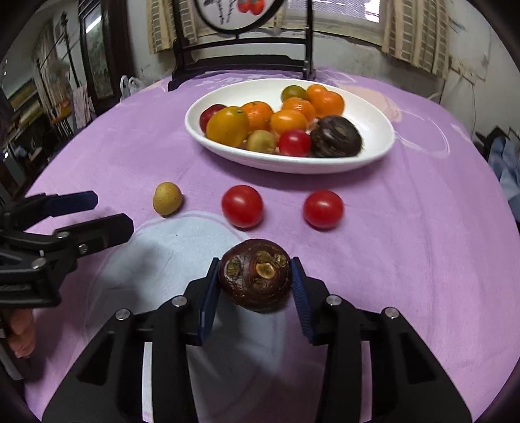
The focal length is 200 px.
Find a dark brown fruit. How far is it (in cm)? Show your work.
Location: (256, 274)
Edges: (255, 238), (255, 311)
Size in pixels = 311 - 238 = 73 px
True size ≈ 4.1 cm
Distance = focal length · true size / size in pixels = 200 · 4.1 / 73 = 11.2 cm
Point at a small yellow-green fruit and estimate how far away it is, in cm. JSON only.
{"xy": [167, 198], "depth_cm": 14.7}
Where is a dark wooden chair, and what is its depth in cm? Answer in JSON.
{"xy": [235, 63], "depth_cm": 38.8}
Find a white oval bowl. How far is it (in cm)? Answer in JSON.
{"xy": [380, 124], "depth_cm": 20.1}
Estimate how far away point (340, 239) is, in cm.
13.7
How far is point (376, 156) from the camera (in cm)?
14.2
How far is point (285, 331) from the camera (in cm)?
10.2
